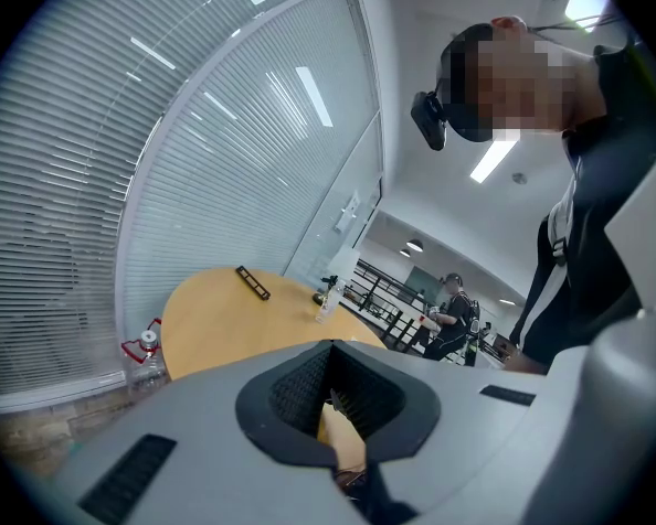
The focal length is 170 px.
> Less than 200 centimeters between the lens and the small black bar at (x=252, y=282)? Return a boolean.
True
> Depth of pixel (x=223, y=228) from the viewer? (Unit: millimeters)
Pixel (x=223, y=228) sits about 679 millimeters away.
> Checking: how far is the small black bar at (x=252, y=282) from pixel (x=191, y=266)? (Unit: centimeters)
Approximately 29 centimeters.
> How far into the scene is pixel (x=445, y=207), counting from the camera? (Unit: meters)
I'd say 2.81 meters.
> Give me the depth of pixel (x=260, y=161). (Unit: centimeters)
Pixel (x=260, y=161) sits about 65 centimeters away.
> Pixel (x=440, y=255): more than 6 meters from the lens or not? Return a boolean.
False
